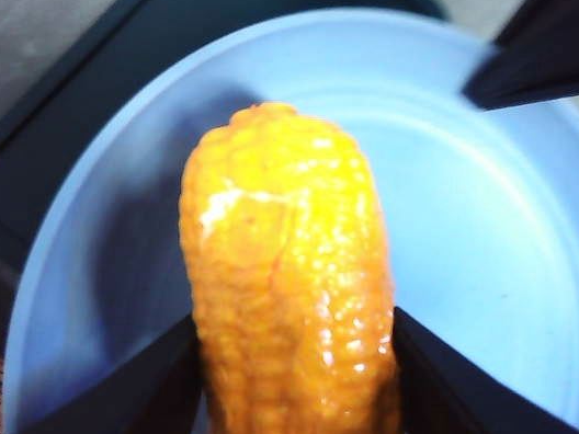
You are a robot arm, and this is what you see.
(1) Of the corn at 291,303 and the spot at 147,116, which one is farther from the camera? Reply in plain English.
Solution: The more distant is the spot at 147,116.
(2) Looking at this photo, what's the depth of the spot at 216,180 (centimeters)? Roughly is fine. Reply in plain English.
Solution: I'd estimate 10cm.
(3) What's the distance from my viewpoint to the spot at 533,282 (centimeters)? Roughly is fine. Reply in plain English.
Solution: About 18cm from the camera.
(4) Say the depth of the spot at 315,289. Report lengths in centimeters. Roughly is fine. Reply in plain English.
Solution: It's roughly 9cm from the lens.
(5) Report the depth value at the spot at 438,156. Report lengths in centimeters. Roughly is fine. Reply in plain English.
Solution: That's 18cm.
(6) Which of the spot at 530,361 and the spot at 86,274 is at the front, depth-wise? Reply in plain English.
Solution: The spot at 86,274 is nearer the lens.
